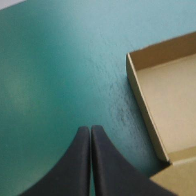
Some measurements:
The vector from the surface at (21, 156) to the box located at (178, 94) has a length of 0.345 m.
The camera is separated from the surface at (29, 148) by 0.423 m.
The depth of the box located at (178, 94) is 0.415 m.
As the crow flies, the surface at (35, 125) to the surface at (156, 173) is 0.258 m.
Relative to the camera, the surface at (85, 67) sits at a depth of 0.459 m.
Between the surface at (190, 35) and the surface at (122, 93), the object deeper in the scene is the surface at (122, 93).
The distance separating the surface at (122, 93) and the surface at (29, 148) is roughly 0.228 m.
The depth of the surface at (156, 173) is 0.387 m.
